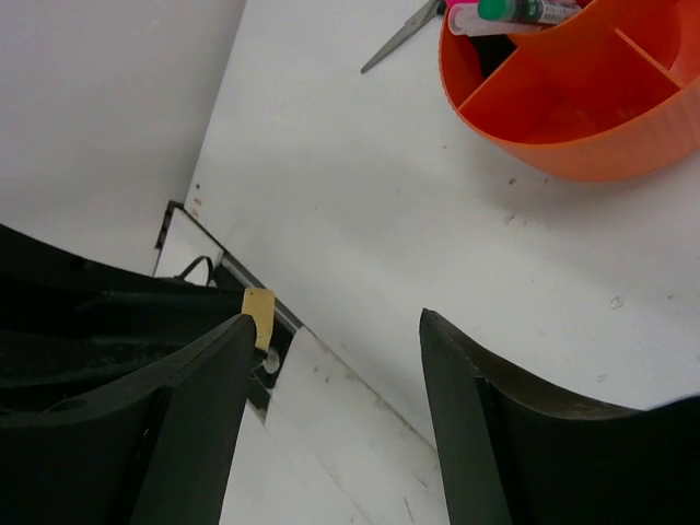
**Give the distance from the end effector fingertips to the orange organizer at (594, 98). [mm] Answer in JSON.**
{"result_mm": 193}

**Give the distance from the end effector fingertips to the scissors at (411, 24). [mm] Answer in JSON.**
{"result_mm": 347}

